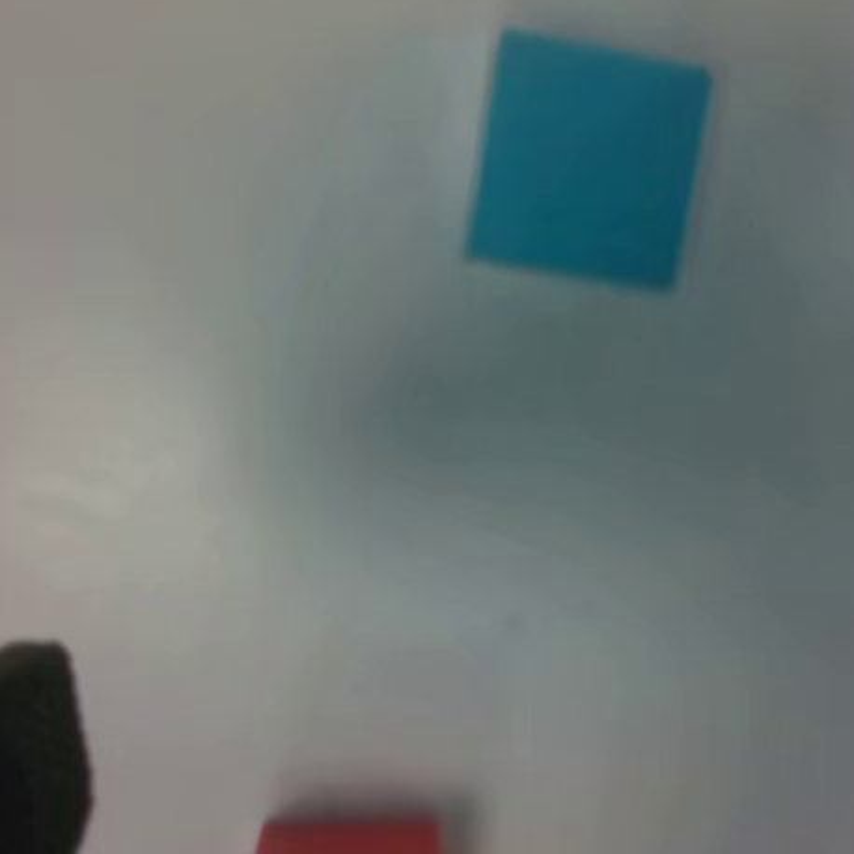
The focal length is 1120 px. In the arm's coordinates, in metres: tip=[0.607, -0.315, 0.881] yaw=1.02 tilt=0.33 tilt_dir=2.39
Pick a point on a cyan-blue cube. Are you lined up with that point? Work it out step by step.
Cyan-blue cube: at (593, 140)
Where the gripper would land: (469, 511)
Offset right in the image ≈ 0.021 m
Offset up in the image ≈ 0.074 m
Image right, in the arm's axes = (cos(yaw), sin(yaw)) = (cos(1.02), sin(1.02)) = (0.523, 0.852)
Image up, in the arm's axes = (-sin(yaw), cos(yaw)) = (-0.852, 0.523)
Move = offset right × image right + offset up × image up = 0.021 × (0.523, 0.852) + 0.074 × (-0.852, 0.523) = (-0.052, 0.057) m
Goal = tip + move = (0.607, -0.315) + (-0.052, 0.057) = (0.555, -0.258) m
Length of the move = √((-0.052)² + 0.057²) = 0.077 m
Lined up (within 0.02 m)? 0.077 ≥ 0.02, so no
